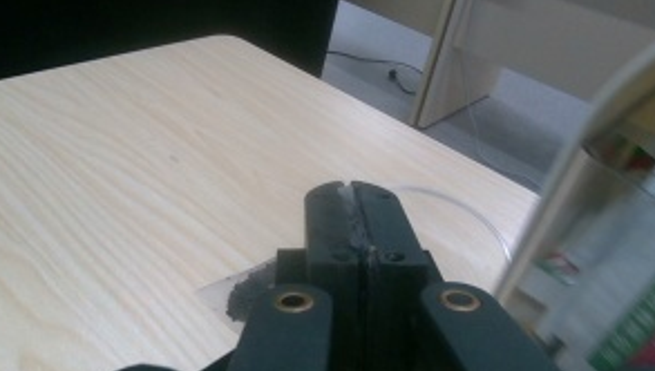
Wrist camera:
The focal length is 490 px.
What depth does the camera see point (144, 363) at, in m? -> roughly 0.230 m
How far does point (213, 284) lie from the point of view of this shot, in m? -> roughly 0.274 m
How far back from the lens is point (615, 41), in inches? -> roughly 47.2 in
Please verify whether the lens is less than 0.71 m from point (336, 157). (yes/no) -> yes
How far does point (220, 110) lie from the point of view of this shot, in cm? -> roughly 42.7 cm
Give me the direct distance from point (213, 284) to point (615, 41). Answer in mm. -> roughly 1261 mm
